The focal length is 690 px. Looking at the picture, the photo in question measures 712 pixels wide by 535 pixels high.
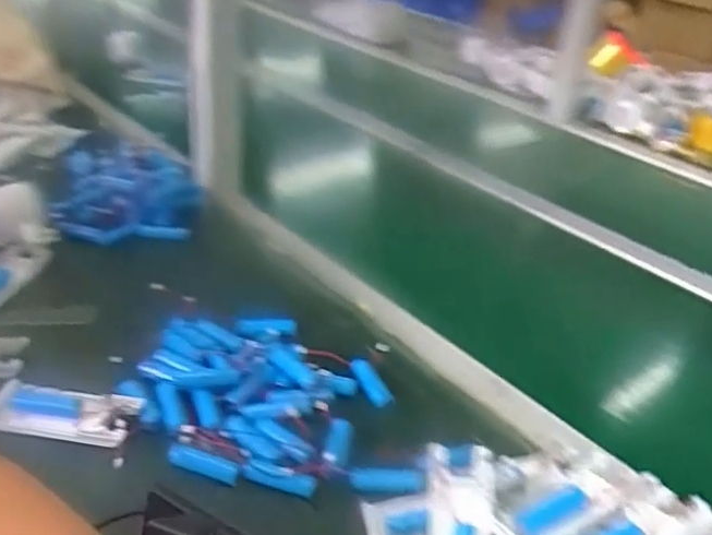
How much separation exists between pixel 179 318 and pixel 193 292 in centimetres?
5.2

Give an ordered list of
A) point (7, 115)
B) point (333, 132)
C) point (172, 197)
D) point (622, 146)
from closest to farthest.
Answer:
point (172, 197), point (7, 115), point (622, 146), point (333, 132)

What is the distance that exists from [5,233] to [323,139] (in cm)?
121.1

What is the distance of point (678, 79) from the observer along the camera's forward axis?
1215 millimetres

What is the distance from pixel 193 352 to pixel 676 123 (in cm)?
98.2

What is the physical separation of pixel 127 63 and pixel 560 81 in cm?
77.3

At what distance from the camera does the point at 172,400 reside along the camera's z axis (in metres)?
0.535

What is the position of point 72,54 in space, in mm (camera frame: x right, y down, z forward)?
(-488, -368, 1218)

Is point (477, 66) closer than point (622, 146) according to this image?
No

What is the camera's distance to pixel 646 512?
0.415 metres

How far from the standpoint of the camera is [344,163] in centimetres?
191.5

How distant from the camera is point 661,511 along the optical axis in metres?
0.411

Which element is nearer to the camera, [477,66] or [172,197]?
[172,197]

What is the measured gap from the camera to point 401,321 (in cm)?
65.8

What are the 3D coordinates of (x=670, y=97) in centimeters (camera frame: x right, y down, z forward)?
(55.6, -30.0, 119.0)

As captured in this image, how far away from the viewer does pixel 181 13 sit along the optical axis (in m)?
2.191

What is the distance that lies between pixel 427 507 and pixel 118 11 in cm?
160.1

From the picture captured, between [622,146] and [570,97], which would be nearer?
[622,146]

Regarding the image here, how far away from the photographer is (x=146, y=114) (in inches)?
45.31

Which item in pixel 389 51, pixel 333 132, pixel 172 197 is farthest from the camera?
pixel 333 132

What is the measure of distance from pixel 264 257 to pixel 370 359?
17.4 centimetres

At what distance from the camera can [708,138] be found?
1.160 m

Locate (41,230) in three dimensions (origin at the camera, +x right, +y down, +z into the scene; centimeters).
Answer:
(-30.9, -3.6, 69.7)
